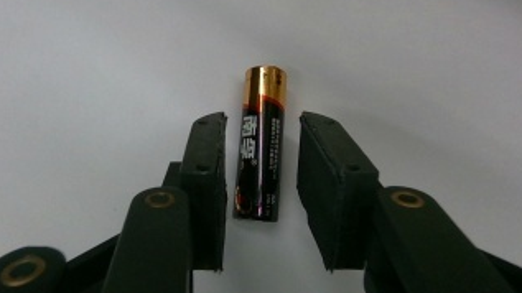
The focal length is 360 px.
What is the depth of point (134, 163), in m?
0.12
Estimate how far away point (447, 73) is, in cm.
12.4
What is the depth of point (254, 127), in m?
0.11
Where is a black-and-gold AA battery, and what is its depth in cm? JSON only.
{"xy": [259, 153], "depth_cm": 11.0}
